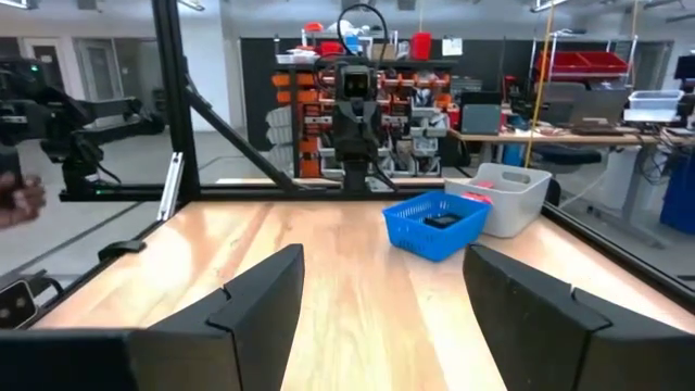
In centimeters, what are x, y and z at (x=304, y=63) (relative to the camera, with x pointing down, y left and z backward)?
(-94.4, 31.6, -247.7)

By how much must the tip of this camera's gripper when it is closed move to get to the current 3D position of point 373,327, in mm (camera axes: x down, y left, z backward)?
(118, -14, -258)

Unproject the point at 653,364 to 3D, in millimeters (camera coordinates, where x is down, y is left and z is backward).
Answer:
(22, -41, -47)

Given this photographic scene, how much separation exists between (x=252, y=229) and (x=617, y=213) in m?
3.231

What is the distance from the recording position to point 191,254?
0.520 m

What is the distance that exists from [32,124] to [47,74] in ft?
0.509

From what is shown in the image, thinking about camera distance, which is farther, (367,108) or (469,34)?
(469,34)

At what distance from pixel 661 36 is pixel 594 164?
3074 millimetres

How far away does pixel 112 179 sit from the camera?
802 millimetres

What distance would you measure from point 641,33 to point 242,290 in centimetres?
639.5

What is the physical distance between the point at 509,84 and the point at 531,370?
524.1 cm

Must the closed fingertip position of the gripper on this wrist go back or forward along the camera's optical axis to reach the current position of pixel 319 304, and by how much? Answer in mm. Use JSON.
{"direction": "forward", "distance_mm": 295}

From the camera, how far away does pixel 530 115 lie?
9.067 feet

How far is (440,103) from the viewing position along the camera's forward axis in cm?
238.3

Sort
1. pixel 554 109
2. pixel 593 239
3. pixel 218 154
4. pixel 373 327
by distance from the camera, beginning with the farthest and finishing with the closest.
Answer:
1. pixel 218 154
2. pixel 554 109
3. pixel 593 239
4. pixel 373 327

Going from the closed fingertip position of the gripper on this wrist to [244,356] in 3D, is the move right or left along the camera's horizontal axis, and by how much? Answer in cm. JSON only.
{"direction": "left", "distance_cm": 2.9}

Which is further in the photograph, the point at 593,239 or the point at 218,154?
the point at 218,154

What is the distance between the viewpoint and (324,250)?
537mm

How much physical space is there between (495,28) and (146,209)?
514.8cm

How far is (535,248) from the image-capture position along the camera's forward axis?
54.3 cm

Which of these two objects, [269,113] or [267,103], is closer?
[269,113]

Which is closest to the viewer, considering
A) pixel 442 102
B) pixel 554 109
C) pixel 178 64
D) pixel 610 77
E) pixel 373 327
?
pixel 373 327

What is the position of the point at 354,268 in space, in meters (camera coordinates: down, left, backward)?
(0.099, -0.007, -0.483)

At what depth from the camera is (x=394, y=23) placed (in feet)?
14.799

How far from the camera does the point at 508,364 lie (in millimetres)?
81

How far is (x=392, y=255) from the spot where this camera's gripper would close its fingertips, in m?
0.422

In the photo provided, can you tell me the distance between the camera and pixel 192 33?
4.775 meters
